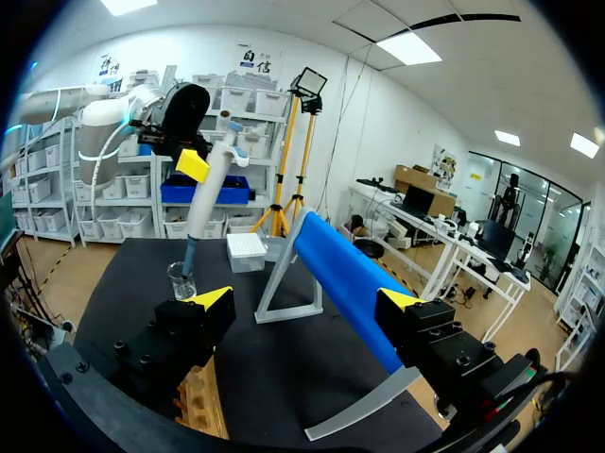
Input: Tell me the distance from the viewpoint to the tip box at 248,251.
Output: 551mm
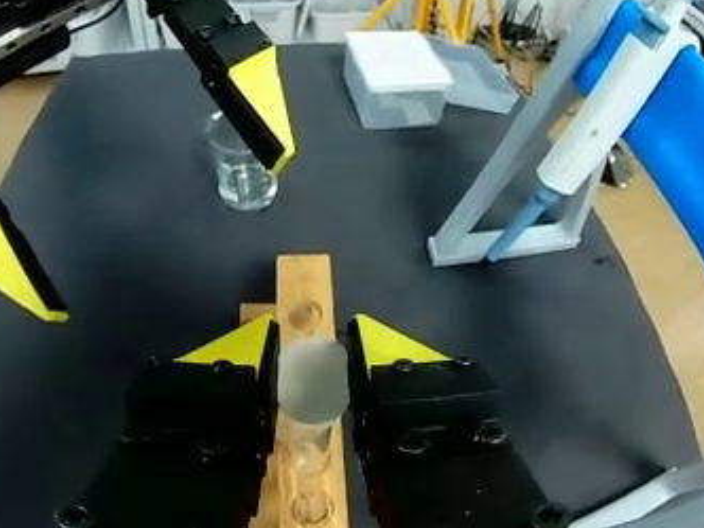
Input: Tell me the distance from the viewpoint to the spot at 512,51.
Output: 2186mm
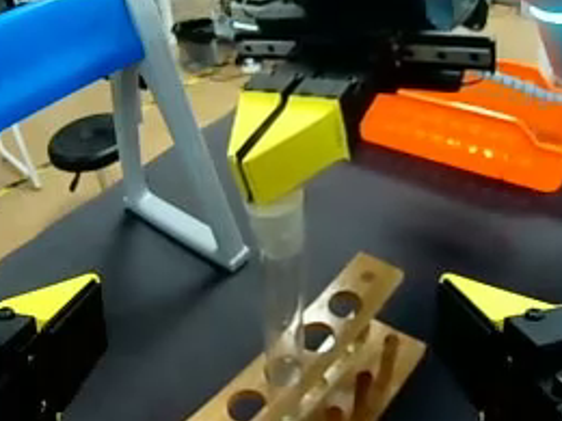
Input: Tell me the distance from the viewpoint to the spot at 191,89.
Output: 2439mm
